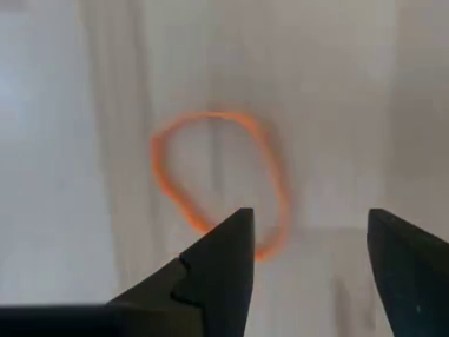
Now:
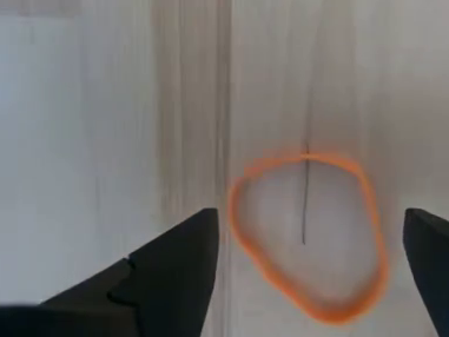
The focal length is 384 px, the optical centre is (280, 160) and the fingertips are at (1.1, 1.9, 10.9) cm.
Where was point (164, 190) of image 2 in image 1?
[102, 147]
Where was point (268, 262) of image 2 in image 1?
[191, 209]
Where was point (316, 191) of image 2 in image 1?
[224, 143]
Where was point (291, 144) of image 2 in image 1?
[200, 103]
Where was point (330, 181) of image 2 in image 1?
[235, 134]
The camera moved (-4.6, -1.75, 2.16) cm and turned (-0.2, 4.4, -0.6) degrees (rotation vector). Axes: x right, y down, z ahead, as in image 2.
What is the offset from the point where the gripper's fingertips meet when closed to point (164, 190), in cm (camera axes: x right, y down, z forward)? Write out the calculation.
Match in image 1: (102, 147)
Lens distortion: small
With the camera's turn undone = (102, 147) rotated by (0.2, -4.4, 0.6) degrees = (65, 143)
Shift in x = 65 − 164 = -99 px
Pixels from centre = 65 − 280 = -215 px
Depth = (focal length × move right − pixels from centre × move ahead) ÷ shift = (384 × (-4.6) − (-215) × 2.16) ÷ (-99) = (-1766.4 − (-464.4)) ÷ (-99) = -1302 ÷ (-99) = 13.2 cm
Right of the camera = (x − centre x) × depth ÷ focal length = (164 − 280) × 13.2 ÷ 384 = -4.0 cm
Down from the camera = (y − centre y) × depth ÷ focal length = (190 − 160) × 13.2 ÷ 384 = 1.0 cm
Offset = (right, down, depth) − fingertips = (-4.0, 1.0, 13.2) − (1.1, 1.9, 10.9) = (-5.1, -0.9, 2.3) cm
If I closed now, would that point be between the fingertips? no
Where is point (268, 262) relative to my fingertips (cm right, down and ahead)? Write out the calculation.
Match in image 1: (191, 209)
Lens distortion: small
With the camera's turn undone = (191, 209) rotated by (0.2, -4.4, 0.6) degrees = (159, 208)
Shift in x = 159 − 268 = -109 px
Pixels from centre = 159 − 280 = -121 px
Depth = (focal length × move right − pixels from centre × move ahead) ÷ shift = (384 × (-4.6) − (-121) × 2.16) ÷ (-109) = (-1766.4 − (-261.36)) ÷ (-109) = -1505.04 ÷ (-109) = 13.8 cm
Right of the camera = (x − centre x) × depth ÷ focal length = (268 − 280) × 13.8 ÷ 384 = -0.4 cm
Down from the camera = (y − centre y) × depth ÷ focal length = (262 − 160) × 13.8 ÷ 384 = 3.7 cm
Offset = (right, down, depth) − fingertips = (-0.4, 3.7, 13.8) − (1.1, 1.9, 10.9) = (-1.5, 1.8, 2.9) cm
If I closed now, would that point be between the fingertips? no
